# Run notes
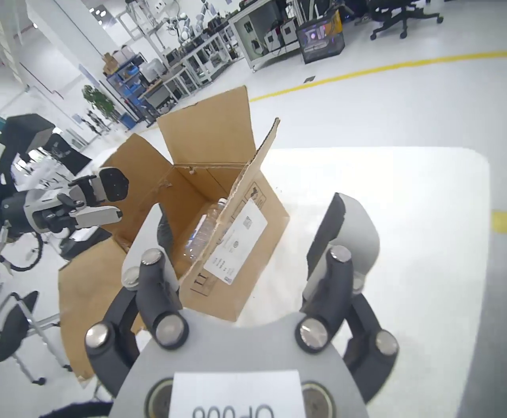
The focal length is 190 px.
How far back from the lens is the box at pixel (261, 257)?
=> ~36 cm
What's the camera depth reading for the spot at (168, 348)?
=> ~5 cm
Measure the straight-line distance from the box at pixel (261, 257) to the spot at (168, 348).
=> ~31 cm
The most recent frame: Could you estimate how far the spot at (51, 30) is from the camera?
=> ~424 cm
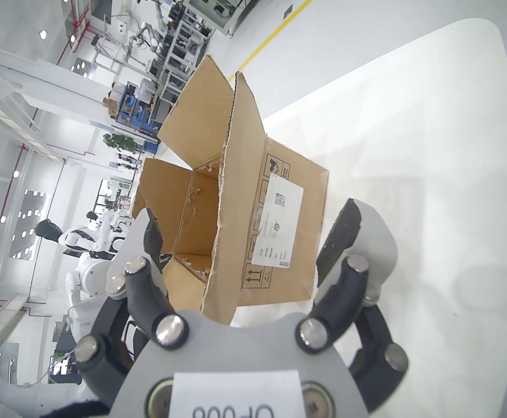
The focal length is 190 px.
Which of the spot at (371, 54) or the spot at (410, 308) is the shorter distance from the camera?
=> the spot at (410, 308)
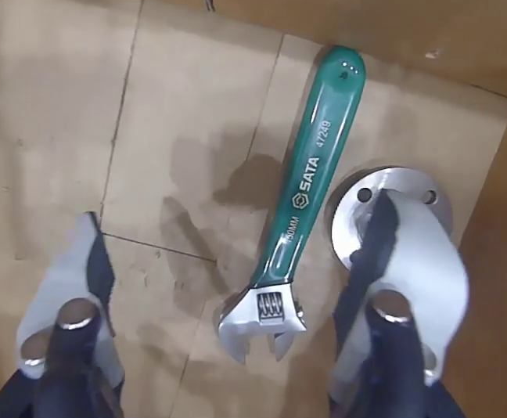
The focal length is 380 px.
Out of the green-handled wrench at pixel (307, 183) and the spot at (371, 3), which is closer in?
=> the spot at (371, 3)
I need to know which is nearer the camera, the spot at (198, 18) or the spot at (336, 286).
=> the spot at (198, 18)
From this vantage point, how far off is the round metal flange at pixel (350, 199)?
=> ~17 cm
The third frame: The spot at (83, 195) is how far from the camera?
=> ~18 cm
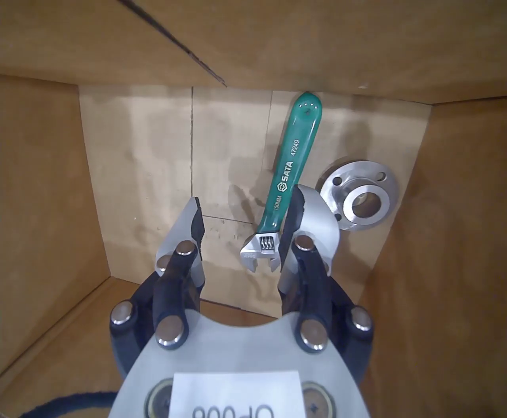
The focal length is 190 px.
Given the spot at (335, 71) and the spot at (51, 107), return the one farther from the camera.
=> the spot at (51, 107)
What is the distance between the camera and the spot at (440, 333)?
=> ~9 cm
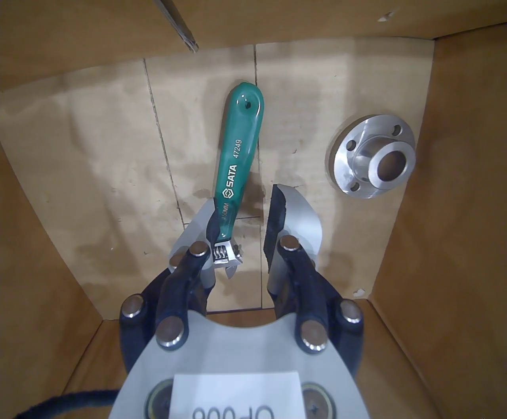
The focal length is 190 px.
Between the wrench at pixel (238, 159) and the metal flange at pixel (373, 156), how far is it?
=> ~8 cm
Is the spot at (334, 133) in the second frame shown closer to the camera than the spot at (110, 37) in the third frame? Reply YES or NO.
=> NO
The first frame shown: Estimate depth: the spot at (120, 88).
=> ~538 cm
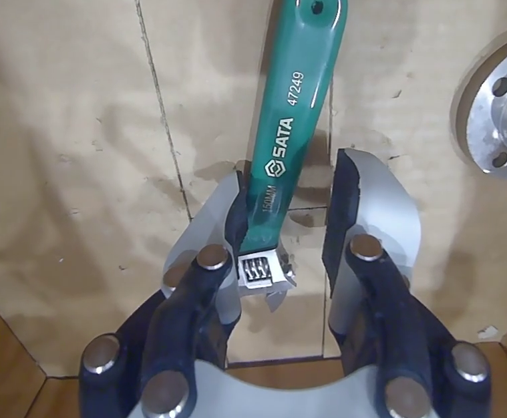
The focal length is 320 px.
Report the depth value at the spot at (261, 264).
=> ~14 cm
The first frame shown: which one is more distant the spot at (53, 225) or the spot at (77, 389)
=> the spot at (77, 389)
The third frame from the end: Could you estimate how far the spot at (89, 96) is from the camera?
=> ~16 cm
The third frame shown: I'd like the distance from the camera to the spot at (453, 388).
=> ~16 cm
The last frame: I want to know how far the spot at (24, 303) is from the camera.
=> ~18 cm
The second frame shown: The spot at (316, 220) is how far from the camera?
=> ~32 cm
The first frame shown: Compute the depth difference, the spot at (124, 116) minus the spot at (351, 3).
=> ~357 cm
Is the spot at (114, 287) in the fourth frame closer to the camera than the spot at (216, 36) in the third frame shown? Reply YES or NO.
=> NO
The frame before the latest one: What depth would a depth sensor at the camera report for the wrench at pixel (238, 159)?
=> ~12 cm
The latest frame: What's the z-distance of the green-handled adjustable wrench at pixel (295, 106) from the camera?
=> ~10 cm
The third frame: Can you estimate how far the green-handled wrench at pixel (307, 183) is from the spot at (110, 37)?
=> ~11 cm
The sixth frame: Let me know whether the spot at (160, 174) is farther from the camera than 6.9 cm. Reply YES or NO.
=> YES
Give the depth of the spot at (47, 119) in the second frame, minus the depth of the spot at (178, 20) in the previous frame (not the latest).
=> 613 cm
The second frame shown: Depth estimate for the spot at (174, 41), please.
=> ~405 cm
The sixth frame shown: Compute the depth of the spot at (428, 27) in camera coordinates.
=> ~10 cm
